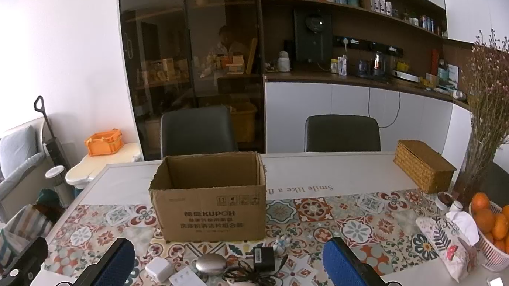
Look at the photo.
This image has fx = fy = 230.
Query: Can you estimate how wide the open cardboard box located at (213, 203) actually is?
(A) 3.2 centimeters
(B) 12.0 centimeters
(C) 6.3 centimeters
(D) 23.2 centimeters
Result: D
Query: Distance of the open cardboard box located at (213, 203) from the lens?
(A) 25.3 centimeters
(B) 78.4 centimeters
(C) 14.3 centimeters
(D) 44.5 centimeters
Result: D
